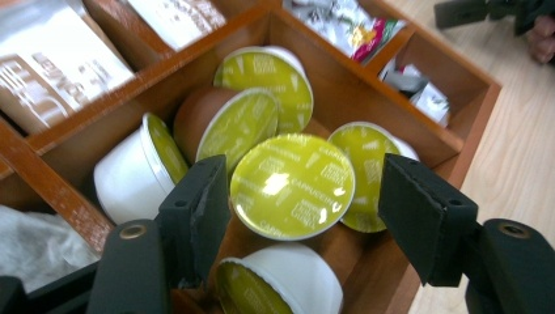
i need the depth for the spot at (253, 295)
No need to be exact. Seen from the camera, the spot at (253, 295) lies at a depth of 10 centimeters.
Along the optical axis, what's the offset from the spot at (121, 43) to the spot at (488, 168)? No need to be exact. The additional distance from the camera to the spot at (488, 168), beyond the spot at (121, 43), is 7 centimeters.
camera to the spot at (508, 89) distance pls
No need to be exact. The spot at (508, 89) lies at roughly 25 centimeters from the camera.
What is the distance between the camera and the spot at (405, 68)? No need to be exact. Relative to the camera, the spot at (405, 68) sits at a depth of 18 centimeters.
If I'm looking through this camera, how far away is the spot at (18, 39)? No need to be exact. Along the camera's viewing axis, the spot at (18, 39) is 12 centimeters out.
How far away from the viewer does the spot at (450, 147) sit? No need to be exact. The spot at (450, 147) appears at a camera distance of 13 centimeters.
